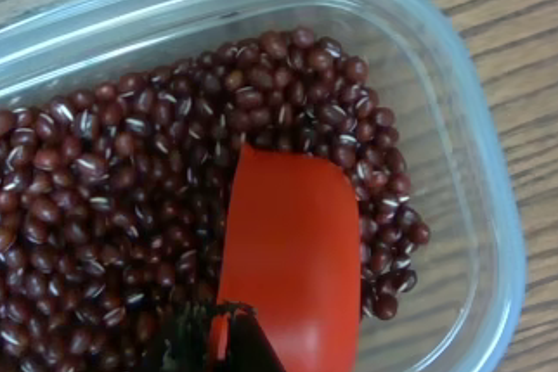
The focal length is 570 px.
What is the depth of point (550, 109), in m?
0.210
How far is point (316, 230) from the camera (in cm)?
12.3
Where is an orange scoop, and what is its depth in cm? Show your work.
Location: (290, 251)
Edge pixels: (221, 268), (359, 284)
Size in the image = sqrt((359 - 221)^2 + (284 - 268)^2) = 139 px
Actual size ≈ 3.1 cm
Depth = focal length * actual size / size in the image = 570 * 3.1 / 139 = 12.7 cm
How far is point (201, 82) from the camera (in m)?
0.158
